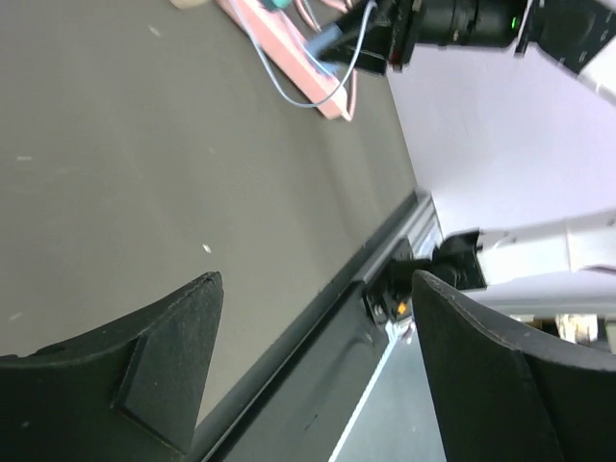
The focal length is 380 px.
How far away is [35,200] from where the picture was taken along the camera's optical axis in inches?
8.85

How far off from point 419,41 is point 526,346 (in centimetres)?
39.8

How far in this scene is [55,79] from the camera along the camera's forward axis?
0.797 feet

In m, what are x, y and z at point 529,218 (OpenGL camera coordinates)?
(0.445, 0.026, -0.765)

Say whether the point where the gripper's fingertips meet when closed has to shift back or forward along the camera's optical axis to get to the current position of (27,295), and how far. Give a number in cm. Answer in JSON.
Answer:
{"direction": "forward", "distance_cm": 6.6}

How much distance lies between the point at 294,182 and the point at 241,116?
98 mm

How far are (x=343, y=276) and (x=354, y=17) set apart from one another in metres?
0.310

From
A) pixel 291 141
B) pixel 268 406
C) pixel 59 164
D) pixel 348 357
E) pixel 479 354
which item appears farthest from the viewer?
pixel 348 357

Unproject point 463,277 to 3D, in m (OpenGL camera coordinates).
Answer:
(0.205, -0.063, -0.511)

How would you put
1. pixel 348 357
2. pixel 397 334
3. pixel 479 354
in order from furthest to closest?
1. pixel 397 334
2. pixel 348 357
3. pixel 479 354

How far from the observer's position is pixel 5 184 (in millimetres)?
214

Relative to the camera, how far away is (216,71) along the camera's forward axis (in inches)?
14.22

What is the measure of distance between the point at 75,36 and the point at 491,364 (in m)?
0.315

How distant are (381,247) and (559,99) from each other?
1.384 feet

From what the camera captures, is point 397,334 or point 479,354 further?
point 397,334

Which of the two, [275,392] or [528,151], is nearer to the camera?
[275,392]

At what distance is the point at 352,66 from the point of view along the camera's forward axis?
0.432m

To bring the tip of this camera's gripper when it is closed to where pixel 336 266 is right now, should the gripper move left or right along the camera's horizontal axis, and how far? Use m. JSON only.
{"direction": "right", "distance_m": 0.030}

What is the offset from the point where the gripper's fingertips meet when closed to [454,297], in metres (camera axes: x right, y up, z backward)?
(0.042, -0.001, 0.036)

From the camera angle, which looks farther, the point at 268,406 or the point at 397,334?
the point at 397,334

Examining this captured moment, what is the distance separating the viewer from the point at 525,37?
365 millimetres

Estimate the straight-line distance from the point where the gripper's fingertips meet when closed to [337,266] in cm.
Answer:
34.8

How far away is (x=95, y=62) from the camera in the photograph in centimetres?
26.6

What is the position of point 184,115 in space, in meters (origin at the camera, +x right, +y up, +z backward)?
(-0.111, 0.101, -0.324)

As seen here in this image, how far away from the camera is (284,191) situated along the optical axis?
423 mm

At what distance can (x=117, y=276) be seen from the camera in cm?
26.0

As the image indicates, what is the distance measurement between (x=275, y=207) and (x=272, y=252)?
5.0 centimetres
